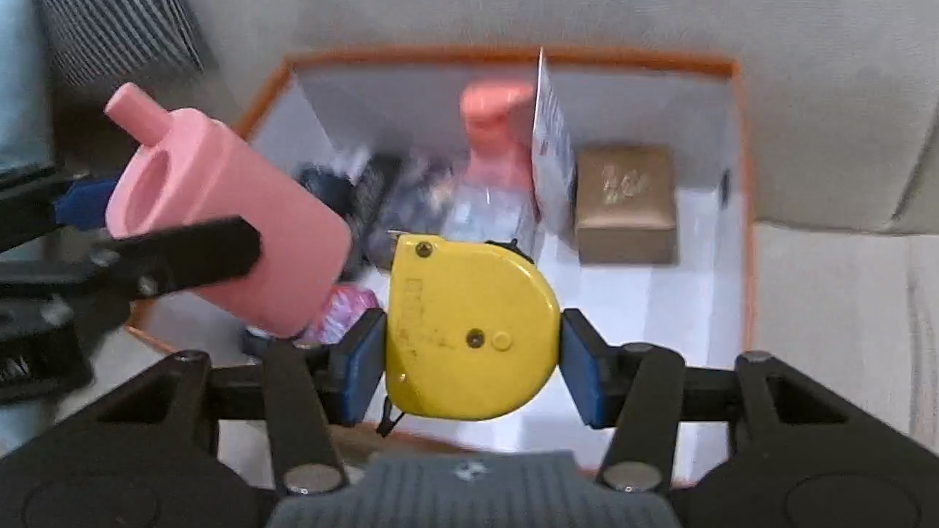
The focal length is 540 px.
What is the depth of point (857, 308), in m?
0.279
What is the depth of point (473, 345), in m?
0.118
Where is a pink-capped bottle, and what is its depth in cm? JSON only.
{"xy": [495, 153], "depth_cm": 32.4}
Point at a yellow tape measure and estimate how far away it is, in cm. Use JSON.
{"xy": [470, 328], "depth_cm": 11.8}
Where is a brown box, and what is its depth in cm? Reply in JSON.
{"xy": [624, 204], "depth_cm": 31.3}
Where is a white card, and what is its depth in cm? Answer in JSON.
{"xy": [551, 132], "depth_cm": 29.6}
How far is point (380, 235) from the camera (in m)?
0.364
